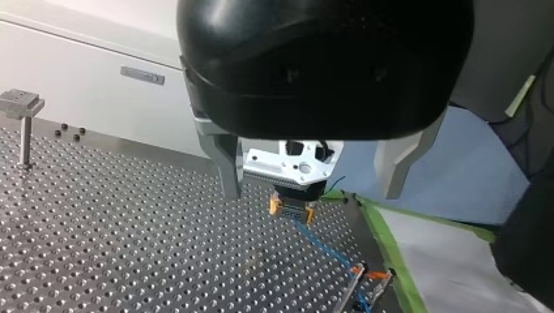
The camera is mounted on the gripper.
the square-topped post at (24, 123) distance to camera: 52.0 centimetres.
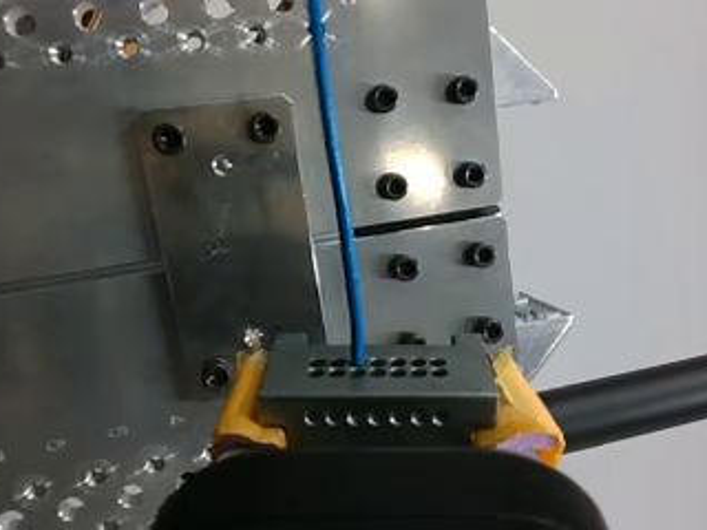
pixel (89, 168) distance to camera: 21.6 centimetres.
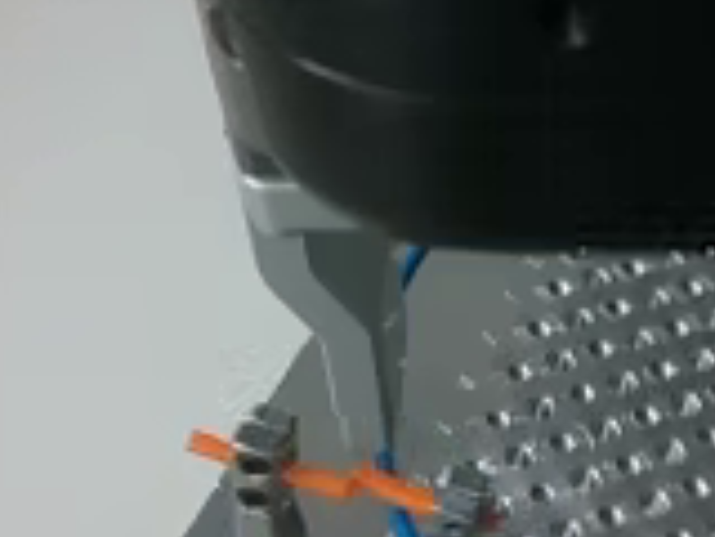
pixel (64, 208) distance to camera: 47.8 centimetres.
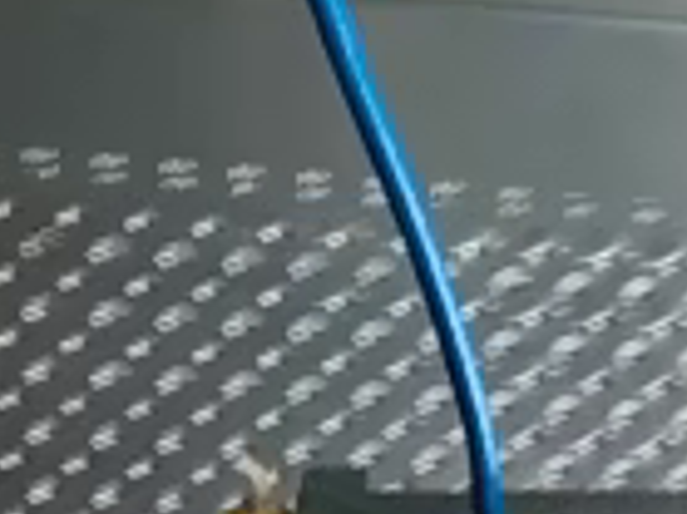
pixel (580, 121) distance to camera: 43.2 centimetres.
